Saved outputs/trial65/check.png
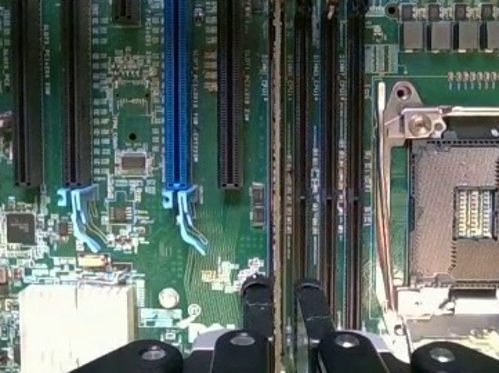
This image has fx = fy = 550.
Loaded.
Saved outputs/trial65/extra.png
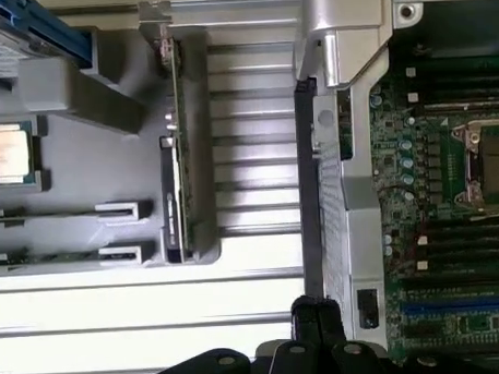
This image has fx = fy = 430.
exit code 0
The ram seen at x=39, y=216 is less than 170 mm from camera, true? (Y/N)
N

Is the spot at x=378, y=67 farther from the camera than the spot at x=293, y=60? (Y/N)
N

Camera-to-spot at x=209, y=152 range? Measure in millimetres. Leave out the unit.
376

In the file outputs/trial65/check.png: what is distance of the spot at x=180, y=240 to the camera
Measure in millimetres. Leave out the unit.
221

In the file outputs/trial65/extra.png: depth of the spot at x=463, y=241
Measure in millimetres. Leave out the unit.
346

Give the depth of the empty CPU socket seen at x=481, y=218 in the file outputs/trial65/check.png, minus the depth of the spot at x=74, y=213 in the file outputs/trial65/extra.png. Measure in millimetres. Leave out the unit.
-163

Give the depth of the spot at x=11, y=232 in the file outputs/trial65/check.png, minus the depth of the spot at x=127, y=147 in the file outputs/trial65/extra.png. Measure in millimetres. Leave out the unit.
-153

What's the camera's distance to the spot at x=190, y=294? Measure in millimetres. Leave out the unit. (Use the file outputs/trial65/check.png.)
224

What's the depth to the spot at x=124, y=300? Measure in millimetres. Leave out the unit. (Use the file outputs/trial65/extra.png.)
387

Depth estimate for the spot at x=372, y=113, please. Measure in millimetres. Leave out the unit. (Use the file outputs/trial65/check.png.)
212

